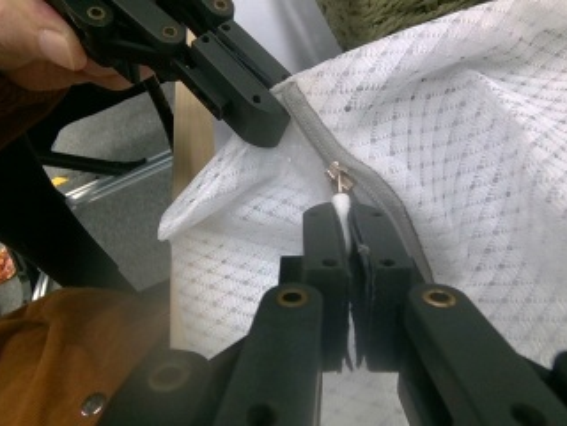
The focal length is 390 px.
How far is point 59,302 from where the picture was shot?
37.1 centimetres

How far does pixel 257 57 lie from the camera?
13.9 centimetres

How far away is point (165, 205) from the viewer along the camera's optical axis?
1226mm

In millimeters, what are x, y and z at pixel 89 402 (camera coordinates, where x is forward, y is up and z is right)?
(260, -124, -127)

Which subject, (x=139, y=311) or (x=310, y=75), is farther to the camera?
(x=139, y=311)

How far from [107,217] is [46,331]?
1.031m

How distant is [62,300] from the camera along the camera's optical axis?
1.221 ft

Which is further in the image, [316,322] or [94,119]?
[94,119]

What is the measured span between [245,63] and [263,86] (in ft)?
0.036

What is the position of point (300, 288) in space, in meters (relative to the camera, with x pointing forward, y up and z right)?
(0.070, -0.014, 0.003)

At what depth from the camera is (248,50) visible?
13.9cm

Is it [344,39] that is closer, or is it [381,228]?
[381,228]

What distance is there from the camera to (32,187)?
35.6 cm

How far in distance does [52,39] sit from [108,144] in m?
1.565

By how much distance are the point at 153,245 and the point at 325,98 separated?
109.8cm

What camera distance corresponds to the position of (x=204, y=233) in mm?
171

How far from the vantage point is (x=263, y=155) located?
152mm
